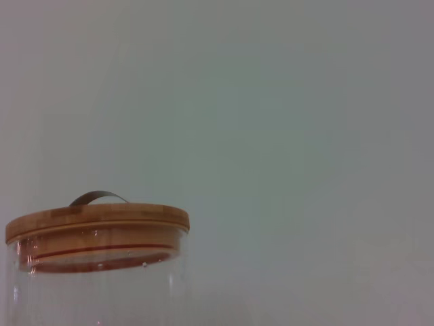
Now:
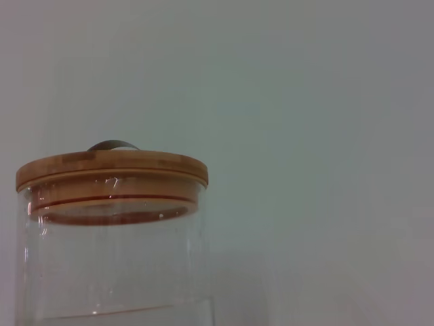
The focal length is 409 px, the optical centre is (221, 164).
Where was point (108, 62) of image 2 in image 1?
[93, 111]
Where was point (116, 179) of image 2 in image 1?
[101, 231]
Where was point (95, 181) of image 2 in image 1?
[82, 233]
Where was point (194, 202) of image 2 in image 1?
[175, 248]
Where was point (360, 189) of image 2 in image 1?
[333, 227]
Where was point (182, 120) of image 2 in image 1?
[165, 164]
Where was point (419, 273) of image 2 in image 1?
[391, 307]
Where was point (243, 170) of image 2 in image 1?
[224, 211]
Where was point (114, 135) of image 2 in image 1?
[100, 180]
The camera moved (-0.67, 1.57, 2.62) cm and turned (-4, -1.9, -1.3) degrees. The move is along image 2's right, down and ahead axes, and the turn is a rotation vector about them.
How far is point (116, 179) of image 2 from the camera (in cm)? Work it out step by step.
In image 1: (101, 231)
Lens distortion: small
Without the rotation = (101, 231) rotated by (4, 1.9, 1.3) degrees = (115, 199)
Shift in y = 199 - 179 = 20 px
Pixels from centre = 199 - 164 = 35 px
Depth = (focal length * move down - pixels from centre * move ahead) / shift = (409 * 1.57 - 35 * 2.62) / 20 = (642.13 - 91.7) / 20 = 550.43 / 20 = 27.5 cm
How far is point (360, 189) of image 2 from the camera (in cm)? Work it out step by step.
In image 1: (333, 227)
Lens distortion: small
Without the rotation = (333, 227) rotated by (4, 1.9, 1.3) degrees = (346, 201)
Shift in x = 346 - 360 = -14 px
Pixels from centre = 346 - 221 = 125 px
Depth = (focal length * move right - pixels from centre * move ahead) / shift = (409 * (-0.67) - 125 * 2.62) / (-14) = (-274.03 - 327.5) / (-14) = -601.53 / (-14) = 43.0 cm
